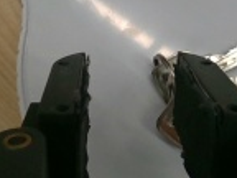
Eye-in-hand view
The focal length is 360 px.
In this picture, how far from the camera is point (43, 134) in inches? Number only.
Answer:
2.9
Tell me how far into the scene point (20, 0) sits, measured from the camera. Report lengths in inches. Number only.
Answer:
6.6
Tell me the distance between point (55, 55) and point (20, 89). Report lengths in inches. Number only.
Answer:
0.8
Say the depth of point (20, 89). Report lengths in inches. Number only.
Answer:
6.0
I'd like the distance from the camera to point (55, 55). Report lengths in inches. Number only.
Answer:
6.1
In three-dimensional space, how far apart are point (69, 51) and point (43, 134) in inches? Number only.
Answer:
3.4
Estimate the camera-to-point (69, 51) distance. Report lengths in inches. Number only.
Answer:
6.1
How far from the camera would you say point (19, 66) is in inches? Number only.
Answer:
6.0
